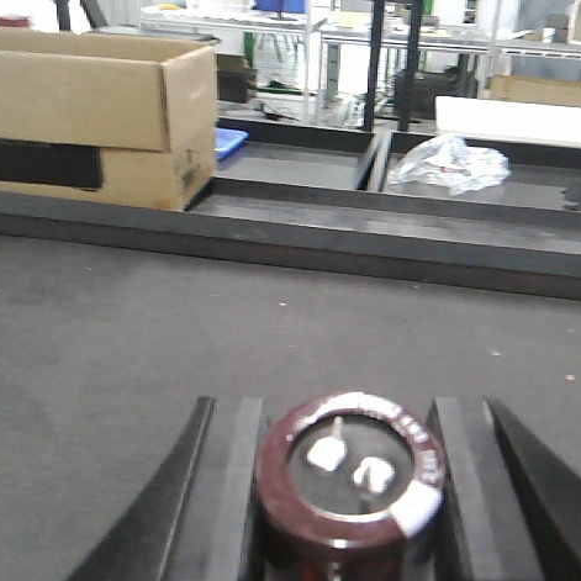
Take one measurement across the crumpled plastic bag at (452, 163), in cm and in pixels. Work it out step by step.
Physical size ~ 28.7 cm
Opposite edges: (404, 156), (508, 172)
Size in the image = sqrt((508 - 404)**2 + (172 - 156)**2) = 105 px
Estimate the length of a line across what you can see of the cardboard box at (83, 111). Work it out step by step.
Physical size ~ 29.3 cm
Opposite edges: (78, 199), (88, 34)
Size in the image = sqrt((88 - 78)**2 + (199 - 34)**2) = 165 px
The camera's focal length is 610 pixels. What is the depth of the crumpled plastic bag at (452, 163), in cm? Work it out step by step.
Distance from the camera = focal length * physical size / size in the image = 610 * 28.7 / 105 = 166.7 cm
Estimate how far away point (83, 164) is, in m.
0.985
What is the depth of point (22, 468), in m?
0.590
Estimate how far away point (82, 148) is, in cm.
97.3
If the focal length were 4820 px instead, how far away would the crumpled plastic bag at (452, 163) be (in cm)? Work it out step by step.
Distance from the camera = focal length * physical size / size in the image = 4820 * 28.7 / 105 = 1317.5 cm
